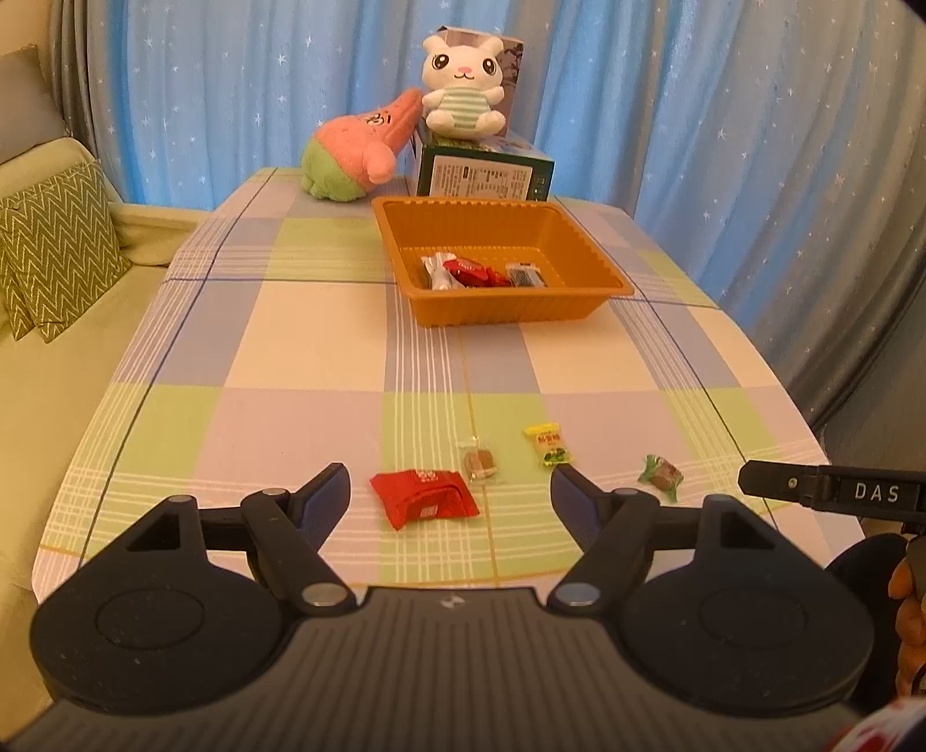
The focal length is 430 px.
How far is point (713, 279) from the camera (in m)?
1.011
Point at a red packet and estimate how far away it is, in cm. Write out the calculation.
Location: (412, 494)
Opposite edges: (383, 502), (467, 487)
Size in the image = sqrt((467 - 383)^2 + (502 - 487)^2) = 85 px
Actual size ≈ 6.0 cm
Depth = focal length * actual size / size in the image = 430 * 6.0 / 85 = 30.4 cm
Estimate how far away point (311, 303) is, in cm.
45.3
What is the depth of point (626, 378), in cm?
44.7
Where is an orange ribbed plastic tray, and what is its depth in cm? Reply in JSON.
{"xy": [496, 233], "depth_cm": 58.5}
